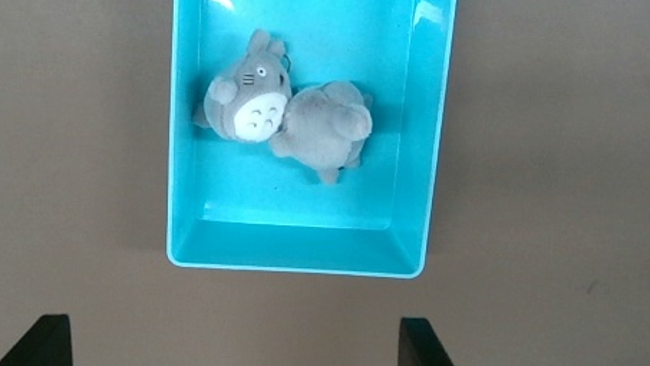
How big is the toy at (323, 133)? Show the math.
Actual span ≈ 8.9 cm
Endpoints: (307, 165), (350, 84)
Apparent span = √((350 − 307)² + (165 − 84)²) = 92 px
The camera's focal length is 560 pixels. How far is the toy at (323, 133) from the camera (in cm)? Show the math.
Depth = focal length × actual span ÷ apparent span = 560 × 8.9 ÷ 92 = 54.2 cm
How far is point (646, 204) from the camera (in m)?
0.618
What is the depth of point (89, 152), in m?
0.599
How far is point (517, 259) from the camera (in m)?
0.629
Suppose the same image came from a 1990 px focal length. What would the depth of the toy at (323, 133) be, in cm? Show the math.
Depth = focal length × actual span ÷ apparent span = 1990 × 8.9 ÷ 92 = 192.5 cm
